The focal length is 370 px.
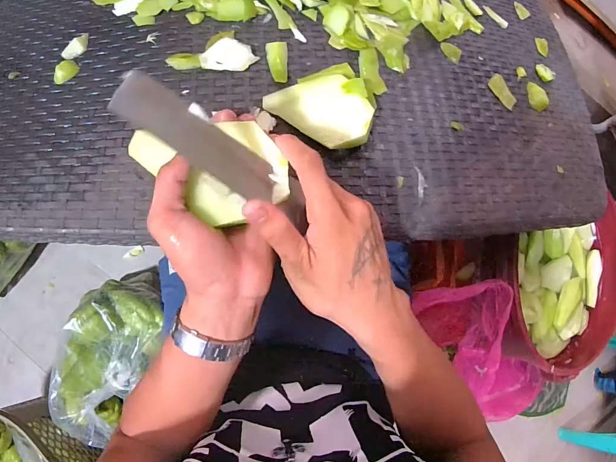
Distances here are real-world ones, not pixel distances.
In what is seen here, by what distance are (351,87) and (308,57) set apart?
78mm

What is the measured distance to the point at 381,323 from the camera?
0.285 metres

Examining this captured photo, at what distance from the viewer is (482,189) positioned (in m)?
0.408

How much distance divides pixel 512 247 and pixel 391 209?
0.354 meters

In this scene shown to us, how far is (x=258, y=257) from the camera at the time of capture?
0.887 feet

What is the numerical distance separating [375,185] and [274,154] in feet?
0.483

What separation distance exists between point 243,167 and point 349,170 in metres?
0.161

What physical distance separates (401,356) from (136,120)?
26.5 cm

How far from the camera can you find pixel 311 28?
0.403 meters

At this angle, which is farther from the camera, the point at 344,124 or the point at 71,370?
the point at 71,370

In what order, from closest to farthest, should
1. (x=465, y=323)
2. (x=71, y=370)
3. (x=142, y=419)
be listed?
1. (x=142, y=419)
2. (x=71, y=370)
3. (x=465, y=323)

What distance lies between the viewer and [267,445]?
31.1 centimetres

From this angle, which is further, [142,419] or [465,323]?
[465,323]

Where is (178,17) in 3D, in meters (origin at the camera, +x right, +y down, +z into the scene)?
(-0.148, -0.265, 0.383)

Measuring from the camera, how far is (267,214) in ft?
0.803

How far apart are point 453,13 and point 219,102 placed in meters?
0.362

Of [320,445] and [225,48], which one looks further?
[225,48]

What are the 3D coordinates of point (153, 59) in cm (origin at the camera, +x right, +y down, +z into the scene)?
(-17.2, -20.0, 36.9)

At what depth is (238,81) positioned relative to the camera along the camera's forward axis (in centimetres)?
38.3

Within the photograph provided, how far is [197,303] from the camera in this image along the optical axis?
24.9 centimetres

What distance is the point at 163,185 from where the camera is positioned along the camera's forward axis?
0.771ft

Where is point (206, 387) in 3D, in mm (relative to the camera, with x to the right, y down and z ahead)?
(-80, 136, 288)

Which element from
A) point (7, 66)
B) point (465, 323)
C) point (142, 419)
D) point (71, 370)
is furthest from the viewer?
point (465, 323)
